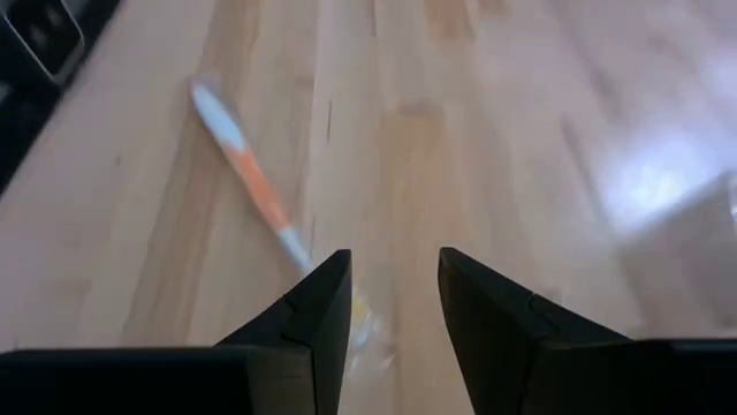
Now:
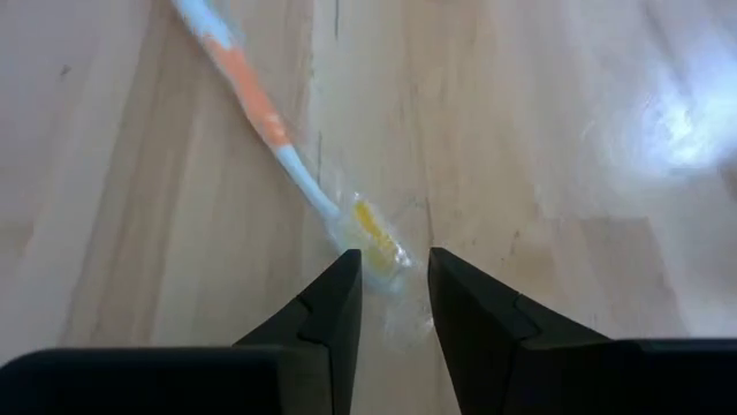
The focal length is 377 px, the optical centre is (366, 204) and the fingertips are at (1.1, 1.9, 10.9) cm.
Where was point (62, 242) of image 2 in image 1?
[112, 296]
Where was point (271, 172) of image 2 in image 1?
[273, 248]
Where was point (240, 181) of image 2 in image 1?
[249, 255]
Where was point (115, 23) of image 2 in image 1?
[157, 126]
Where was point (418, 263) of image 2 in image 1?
[382, 322]
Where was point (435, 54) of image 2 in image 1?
[403, 159]
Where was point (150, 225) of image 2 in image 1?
[181, 287]
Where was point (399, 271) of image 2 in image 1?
[366, 329]
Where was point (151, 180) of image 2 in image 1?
[182, 252]
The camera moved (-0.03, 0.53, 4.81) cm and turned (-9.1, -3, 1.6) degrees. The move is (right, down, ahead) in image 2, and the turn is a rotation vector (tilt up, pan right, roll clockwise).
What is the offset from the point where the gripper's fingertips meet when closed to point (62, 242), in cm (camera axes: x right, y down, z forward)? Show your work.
In image 1: (112, 296)
Lens distortion: small
With the camera's turn undone = (112, 296) rotated by (9.1, 3, -1.6) degrees = (148, 239)
Disparity in x = 148 - 62 = 86 px
Pixels from centre = 148 - 366 = -218 px
Depth = (focal length * move right - pixels from centre * move ahead) / disparity = (377 * (-0.03) - (-218) * 4.81) / 86 = (-11.31 - (-1048.58)) / 86 = 1037.27 / 86 = 12.1 cm
Right of the camera = (x - centre x) * depth / focal length = (62 - 366) * 12.1 / 377 = -9.8 cm
Down from the camera = (y - centre y) * depth / focal length = (242 - 204) * 12.1 / 377 = 1.2 cm
Offset = (right, down, depth) - fingertips = (-9.8, 1.2, 12.1) - (1.1, 1.9, 10.9) = (-10.9, -0.7, 1.2) cm
Between the fingers? no
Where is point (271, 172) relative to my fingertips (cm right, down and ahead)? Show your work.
In image 1: (273, 248)
Lens distortion: small
With the camera's turn undone = (273, 248) rotated by (9.1, 3, -1.6) degrees = (295, 190)
Disparity in x = 295 - 271 = 24 px
Pixels from centre = 295 - 366 = -71 px
Depth = (focal length * move right - pixels from centre * move ahead) / disparity = (377 * (-0.03) - (-71) * 4.81) / 24 = (-11.31 - (-341.51)) / 24 = 330.2 / 24 = 13.8 cm
Right of the camera = (x - centre x) * depth / focal length = (271 - 366) * 13.8 / 377 = -3.5 cm
Down from the camera = (y - centre y) * depth / focal length = (172 - 204) * 13.8 / 377 = -1.2 cm
Offset = (right, down, depth) - fingertips = (-3.5, -1.2, 13.8) - (1.1, 1.9, 10.9) = (-4.6, -3.1, 2.9) cm
Between the fingers? no
